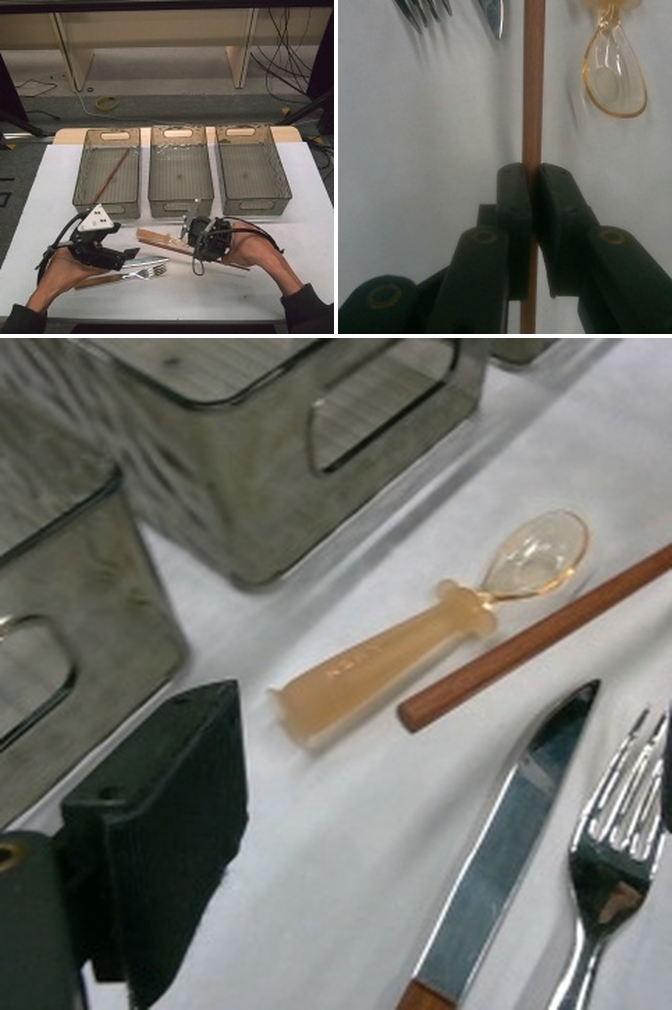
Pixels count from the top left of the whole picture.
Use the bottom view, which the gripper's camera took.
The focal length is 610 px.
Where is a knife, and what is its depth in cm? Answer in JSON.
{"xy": [505, 843], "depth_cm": 17.4}
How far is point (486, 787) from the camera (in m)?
0.18
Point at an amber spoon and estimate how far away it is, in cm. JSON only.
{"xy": [415, 644], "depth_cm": 20.0}
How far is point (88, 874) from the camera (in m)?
0.06
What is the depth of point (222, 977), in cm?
15.4
